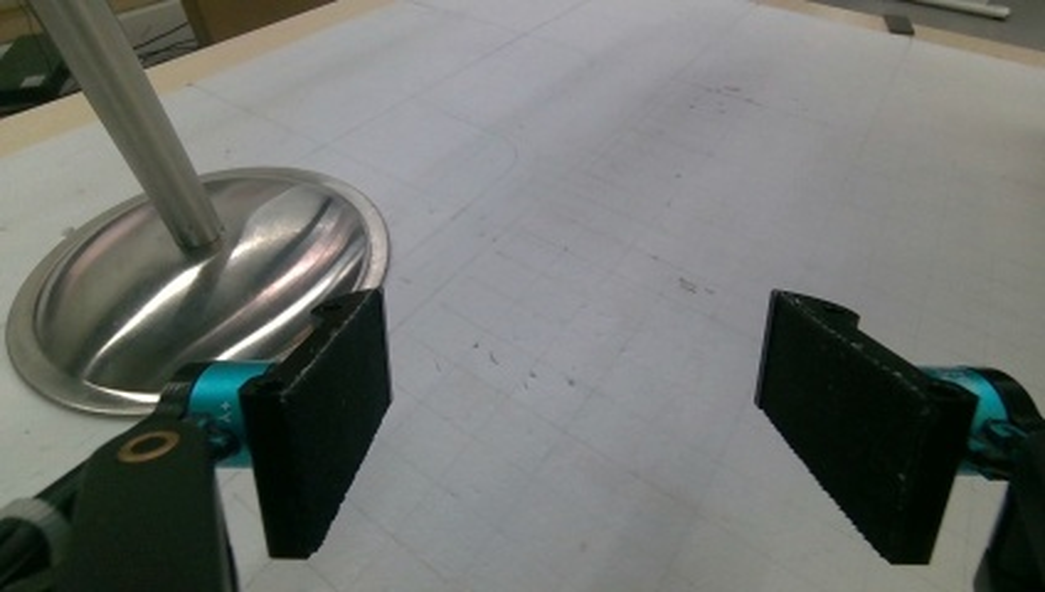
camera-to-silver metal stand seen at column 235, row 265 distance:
22.4 cm.
